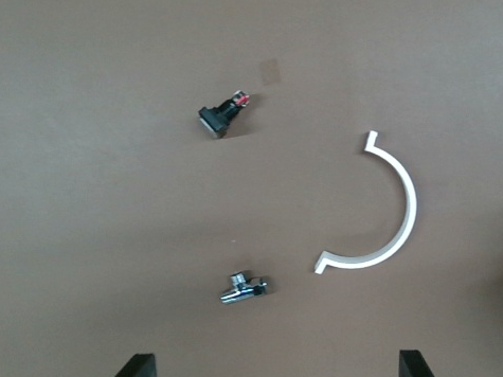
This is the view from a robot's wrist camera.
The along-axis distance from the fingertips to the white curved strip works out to 36.8cm.
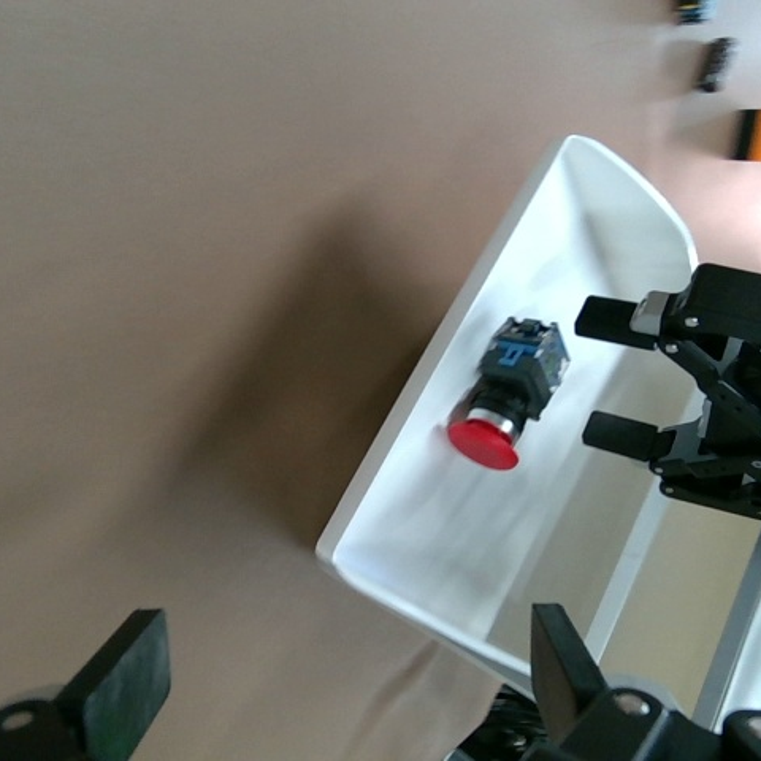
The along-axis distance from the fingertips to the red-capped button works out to 14.7cm.
